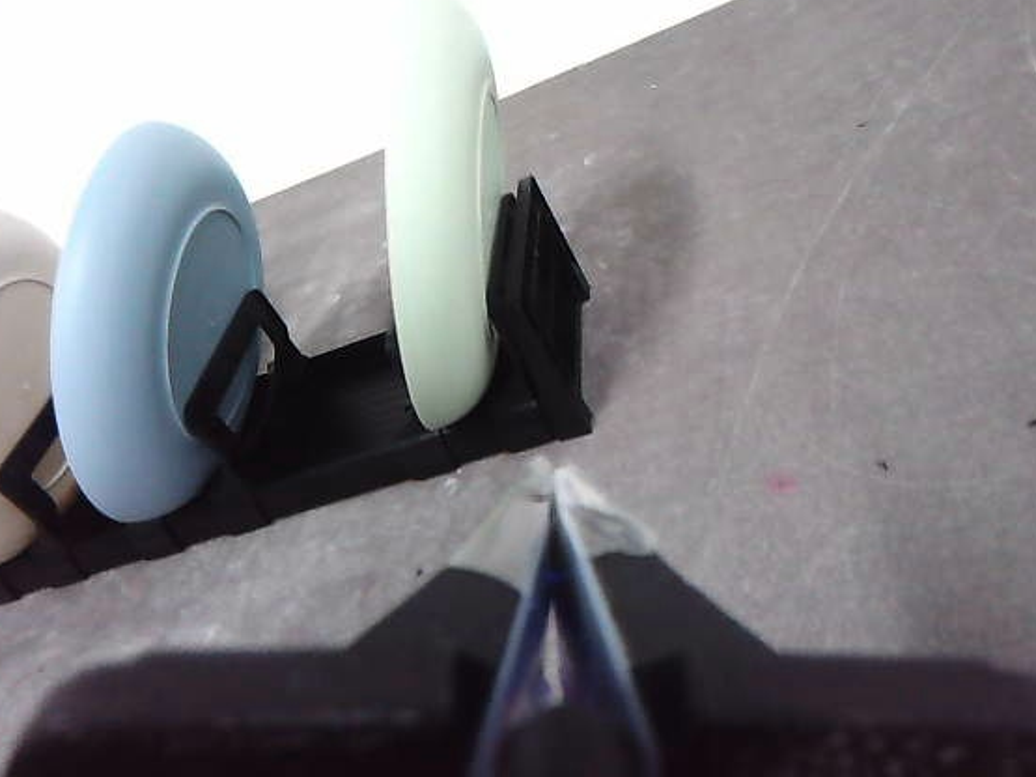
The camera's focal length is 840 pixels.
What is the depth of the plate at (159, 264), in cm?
39.3
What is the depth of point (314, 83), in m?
0.780
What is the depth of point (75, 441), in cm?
34.5
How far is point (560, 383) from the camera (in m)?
0.373
